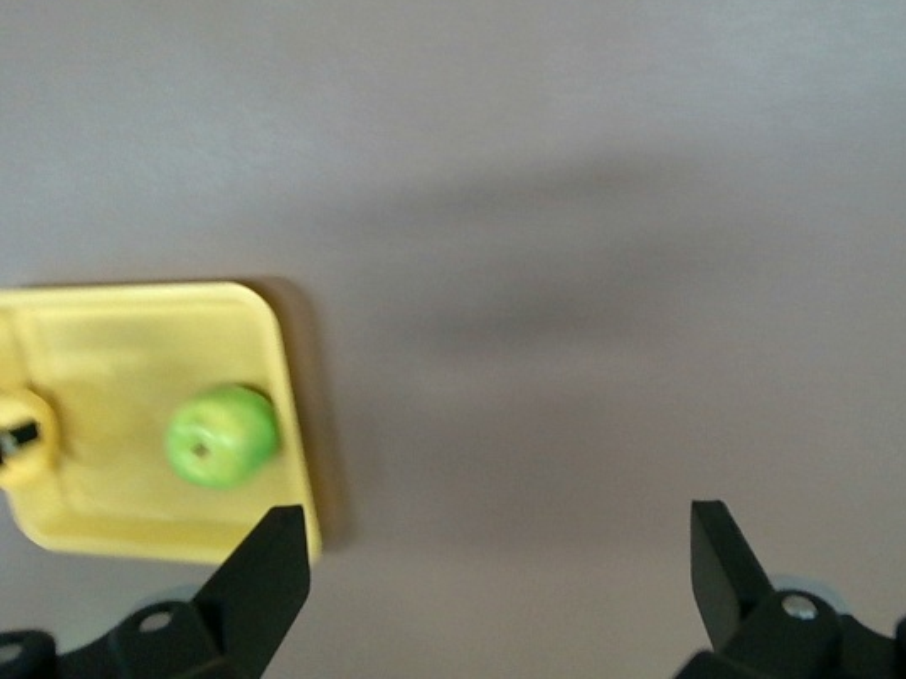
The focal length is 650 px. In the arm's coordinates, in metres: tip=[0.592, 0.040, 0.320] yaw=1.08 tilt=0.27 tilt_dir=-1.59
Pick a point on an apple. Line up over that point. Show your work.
Apple: pixel (223, 438)
Where the gripper would land: (631, 255)
Offset right in the picture ≈ -0.311 m
Offset up in the picture ≈ -0.144 m
Picture right, in the arm's axes = (cos(yaw), sin(yaw)) = (cos(1.08), sin(1.08)) = (0.471, 0.882)
Picture up, in the arm's axes = (-sin(yaw), cos(yaw)) = (-0.882, 0.471)
Move = offset right × picture right + offset up × picture up = -0.311 × (0.471, 0.882) + (-0.144) × (-0.882, 0.471) = (-0.019, -0.342) m
Goal = tip + move = (0.592, 0.040) + (-0.019, -0.342) = (0.573, -0.302) m
Length of the move = √((-0.019)² + (-0.342)²) = 0.343 m
Lined up already (within 0.02 m)? 0.343 ≥ 0.02, so no
